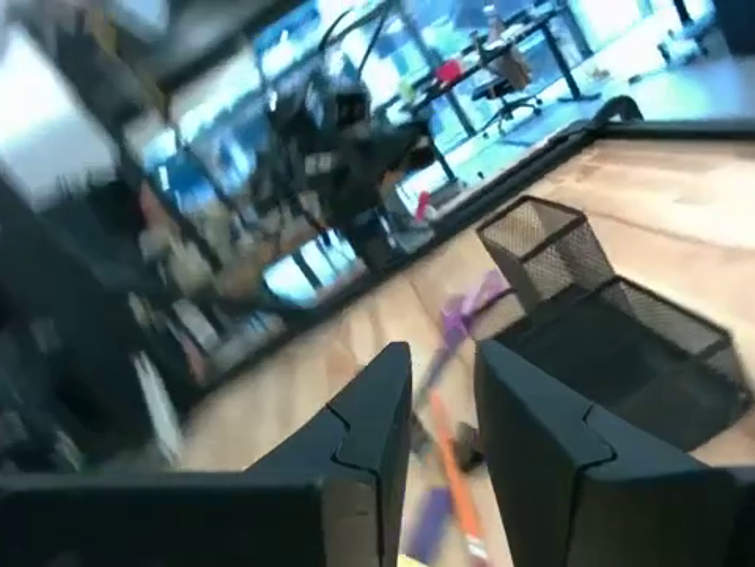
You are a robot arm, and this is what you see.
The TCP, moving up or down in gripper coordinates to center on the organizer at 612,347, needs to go 4.4 inches down.
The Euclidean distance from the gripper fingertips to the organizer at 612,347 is 11.1 inches.
